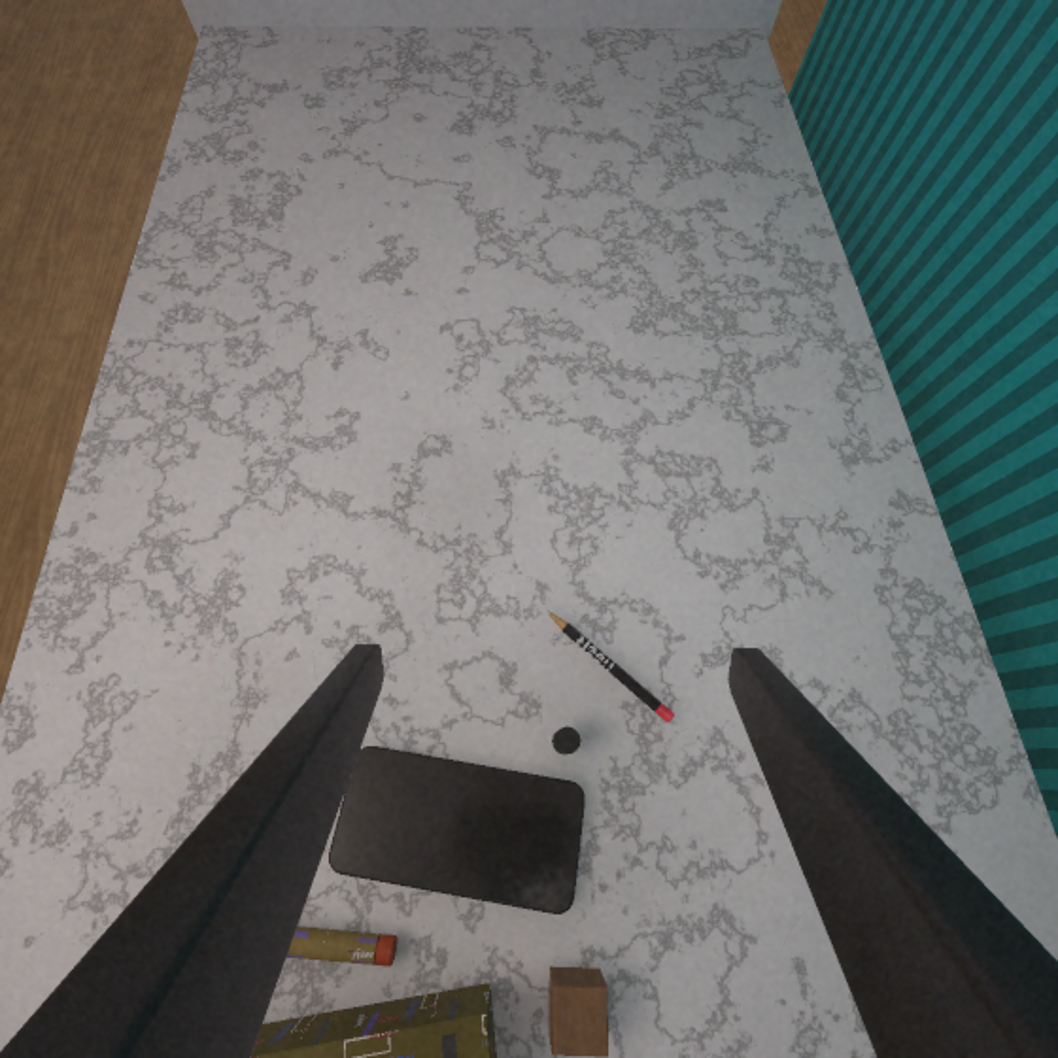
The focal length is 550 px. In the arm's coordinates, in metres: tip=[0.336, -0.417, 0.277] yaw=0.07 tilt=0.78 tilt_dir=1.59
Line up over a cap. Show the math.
Cap: pixel (565, 741)
Spot straight below the gripper: (522, 735)
Offset right in the image ≈ 0.028 m
Offset up in the image ≈ -0.004 m
Image right, in the arm's axes = (cos(yaw), sin(yaw)) = (cos(0.07), sin(0.07)) = (0.998, 0.070)
Image up, in the arm's axes = (-sin(yaw), cos(yaw)) = (-0.070, 0.998)
Move = offset right × image right + offset up × image up = 0.028 × (0.998, 0.070) + (-0.004) × (-0.070, 0.998) = (0.028, -0.002) m
Target = tip + move = (0.336, -0.417) + (0.028, -0.002) = (0.364, -0.419) m
Distance to move = √(0.028² + (-0.002)²) = 0.028 m
Already lined up (within 0.02 m)? 0.028 ≥ 0.02, so no
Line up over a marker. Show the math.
Marker: pixel (342, 947)
Spot straight below the gripper: (522, 735)
Offset right in the image ≈ -0.098 m
Offset up in the image ≈ -0.114 m
Image right, in the arm's axes = (cos(yaw), sin(yaw)) = (cos(0.07), sin(0.07)) = (0.998, 0.070)
Image up, in the arm's axes = (-sin(yaw), cos(yaw)) = (-0.070, 0.998)
Move = offset right × image right + offset up × image up = -0.098 × (0.998, 0.070) + (-0.114) × (-0.070, 0.998) = (-0.090, -0.121) m
Target = tip + move = (0.336, -0.417) + (-0.090, -0.121) = (0.246, -0.538) m
Distance to move = √((-0.090)² + (-0.121)²) = 0.151 m
Already lined up (within 0.02 m)? 0.151 ≥ 0.02, so no
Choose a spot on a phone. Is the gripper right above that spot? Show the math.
Phone: pixel (460, 830)
Spot straight below the gripper: (522, 735)
Offset right in the image ≈ -0.037 m
Offset up in the image ≈ -0.056 m
Image right, in the arm's axes = (cos(yaw), sin(yaw)) = (cos(0.07), sin(0.07)) = (0.998, 0.070)
Image up, in the arm's axes = (-sin(yaw), cos(yaw)) = (-0.070, 0.998)
Move = offset right × image right + offset up × image up = -0.037 × (0.998, 0.070) + (-0.056) × (-0.070, 0.998) = (-0.033, -0.058) m
Target = tip + move = (0.336, -0.417) + (-0.033, -0.058) = (0.303, -0.475) m
Distance to move = √((-0.033)² + (-0.058)²) = 0.067 m
Lined up (within 0.02 m)? 0.067 ≥ 0.02, so no
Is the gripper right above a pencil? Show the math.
Pencil: pixel (613, 669)
Spot straight below the gripper: (522, 735)
Offset right in the image ≈ 0.062 m
Offset up in the image ≈ 0.043 m
Image right, in the arm's axes = (cos(yaw), sin(yaw)) = (cos(0.07), sin(0.07)) = (0.998, 0.070)
Image up, in the arm's axes = (-sin(yaw), cos(yaw)) = (-0.070, 0.998)
Move = offset right × image right + offset up × image up = 0.062 × (0.998, 0.070) + 0.043 × (-0.070, 0.998) = (0.059, 0.047) m
Target = tip + move = (0.336, -0.417) + (0.059, 0.047) = (0.395, -0.370) m
Distance to move = √(0.059² + 0.047²) = 0.075 m
Lined up (within 0.02 m)? 0.075 ≥ 0.02, so no
